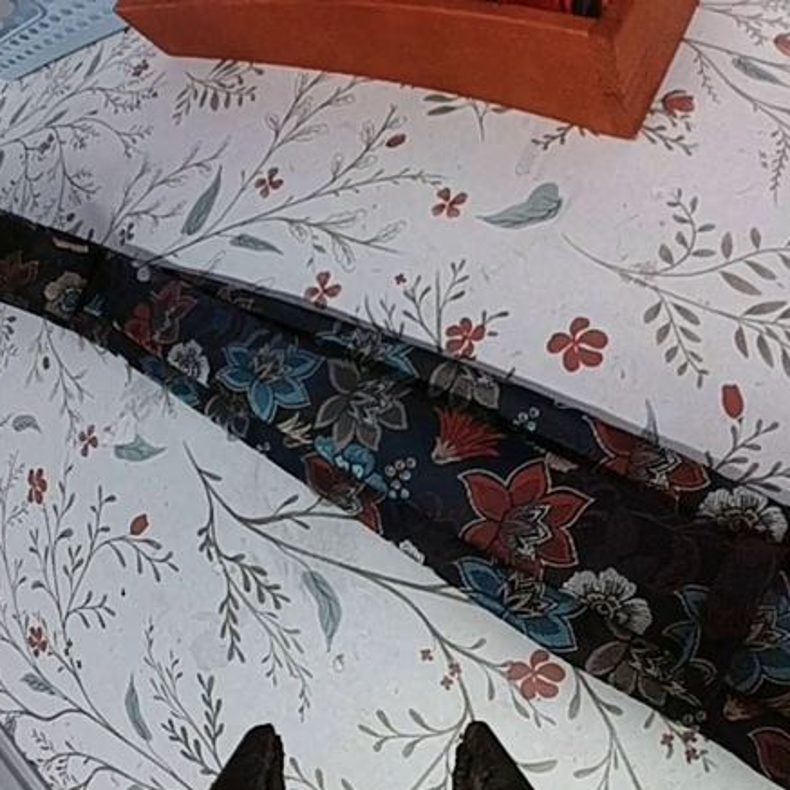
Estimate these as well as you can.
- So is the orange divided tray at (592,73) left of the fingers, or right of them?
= right
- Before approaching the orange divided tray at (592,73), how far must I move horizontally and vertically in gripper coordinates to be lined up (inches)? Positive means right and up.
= (2.6, 4.6)
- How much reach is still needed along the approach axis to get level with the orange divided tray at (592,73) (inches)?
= 4.5
